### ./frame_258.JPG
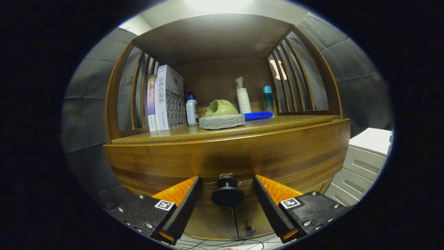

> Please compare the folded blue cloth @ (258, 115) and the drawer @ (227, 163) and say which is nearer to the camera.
The drawer.
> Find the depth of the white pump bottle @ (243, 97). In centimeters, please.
41.5 cm.
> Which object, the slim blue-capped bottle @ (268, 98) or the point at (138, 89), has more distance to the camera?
The slim blue-capped bottle @ (268, 98).
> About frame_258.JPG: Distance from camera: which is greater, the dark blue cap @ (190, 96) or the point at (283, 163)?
The dark blue cap @ (190, 96).
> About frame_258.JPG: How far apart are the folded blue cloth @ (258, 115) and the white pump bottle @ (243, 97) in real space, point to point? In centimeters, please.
11.9 cm.
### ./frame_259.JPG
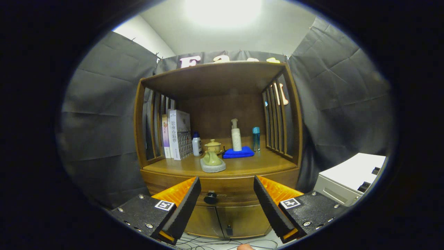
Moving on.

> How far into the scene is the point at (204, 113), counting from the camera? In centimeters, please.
65.3 cm.
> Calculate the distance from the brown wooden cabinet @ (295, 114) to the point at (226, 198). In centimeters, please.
35.8 cm.
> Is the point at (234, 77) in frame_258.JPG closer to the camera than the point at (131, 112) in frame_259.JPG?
Yes.
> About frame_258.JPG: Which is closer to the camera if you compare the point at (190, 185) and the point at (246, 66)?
The point at (190, 185).
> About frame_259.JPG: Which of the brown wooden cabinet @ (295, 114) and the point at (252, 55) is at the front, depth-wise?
The brown wooden cabinet @ (295, 114).
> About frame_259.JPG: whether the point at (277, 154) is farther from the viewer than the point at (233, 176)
Yes.
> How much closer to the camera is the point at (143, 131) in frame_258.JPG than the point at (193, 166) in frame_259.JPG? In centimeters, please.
8.1 cm.
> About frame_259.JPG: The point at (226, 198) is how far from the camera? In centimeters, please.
29.0 cm.
